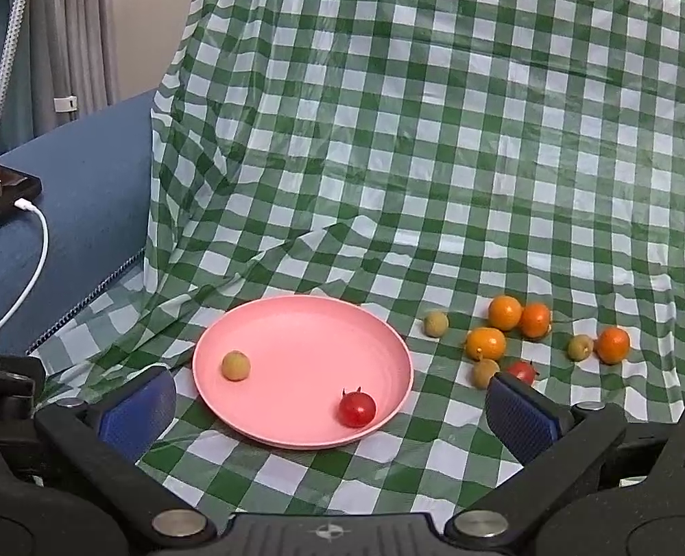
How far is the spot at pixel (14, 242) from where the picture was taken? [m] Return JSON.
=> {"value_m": 0.381}
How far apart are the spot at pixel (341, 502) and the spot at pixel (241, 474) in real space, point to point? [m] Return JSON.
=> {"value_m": 0.080}
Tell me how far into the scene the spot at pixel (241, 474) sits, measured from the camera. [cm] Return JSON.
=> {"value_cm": 37.3}
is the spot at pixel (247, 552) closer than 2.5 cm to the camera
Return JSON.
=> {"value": false}
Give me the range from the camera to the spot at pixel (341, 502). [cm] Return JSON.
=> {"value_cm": 35.9}
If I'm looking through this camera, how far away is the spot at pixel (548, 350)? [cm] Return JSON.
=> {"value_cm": 51.4}
